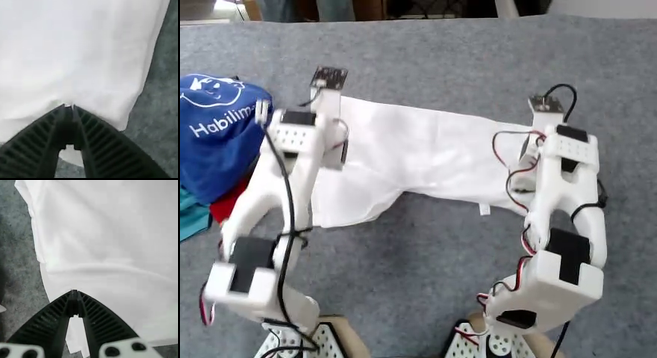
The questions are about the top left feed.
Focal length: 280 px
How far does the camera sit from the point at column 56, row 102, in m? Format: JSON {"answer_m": 0.137}
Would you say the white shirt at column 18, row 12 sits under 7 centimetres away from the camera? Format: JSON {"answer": false}
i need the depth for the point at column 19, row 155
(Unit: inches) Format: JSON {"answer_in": 3.9}
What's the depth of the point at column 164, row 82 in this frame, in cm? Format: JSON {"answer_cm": 13.3}
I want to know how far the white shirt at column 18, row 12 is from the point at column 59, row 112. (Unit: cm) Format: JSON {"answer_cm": 4.7}
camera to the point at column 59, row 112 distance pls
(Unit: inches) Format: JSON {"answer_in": 5.0}
